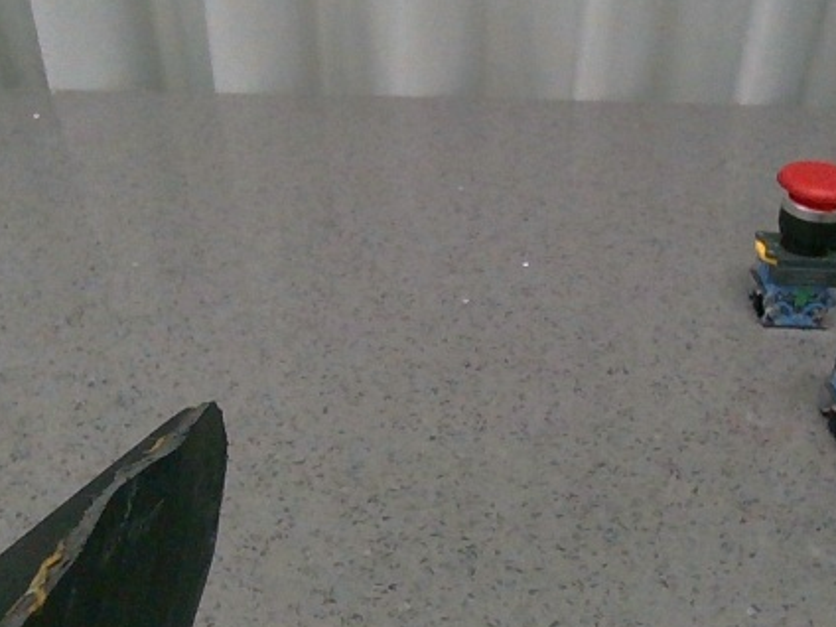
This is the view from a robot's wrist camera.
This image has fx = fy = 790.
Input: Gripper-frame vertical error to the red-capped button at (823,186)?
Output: Down 7.9 centimetres.
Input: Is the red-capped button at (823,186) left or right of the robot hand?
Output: Right.
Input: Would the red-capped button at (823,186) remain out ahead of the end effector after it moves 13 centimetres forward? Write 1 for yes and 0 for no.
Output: 1
